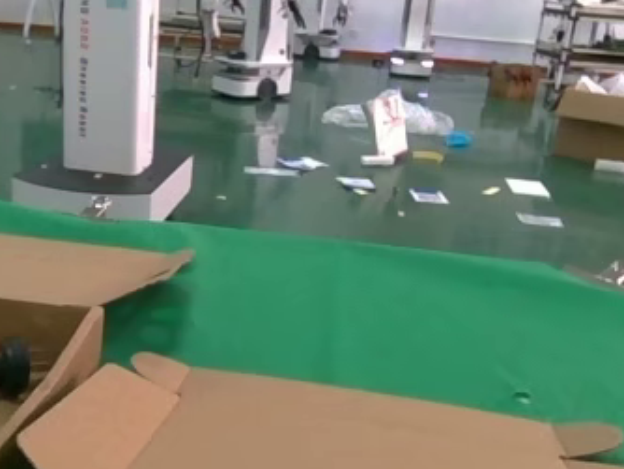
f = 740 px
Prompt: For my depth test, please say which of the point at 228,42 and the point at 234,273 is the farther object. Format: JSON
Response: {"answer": "point at 228,42"}

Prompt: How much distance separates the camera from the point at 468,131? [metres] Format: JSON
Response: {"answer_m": 5.00}

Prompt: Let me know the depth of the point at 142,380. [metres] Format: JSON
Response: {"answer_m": 0.42}

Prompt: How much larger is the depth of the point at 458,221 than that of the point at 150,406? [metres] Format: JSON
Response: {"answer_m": 2.87}

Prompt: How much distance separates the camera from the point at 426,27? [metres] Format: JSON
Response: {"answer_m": 6.47}

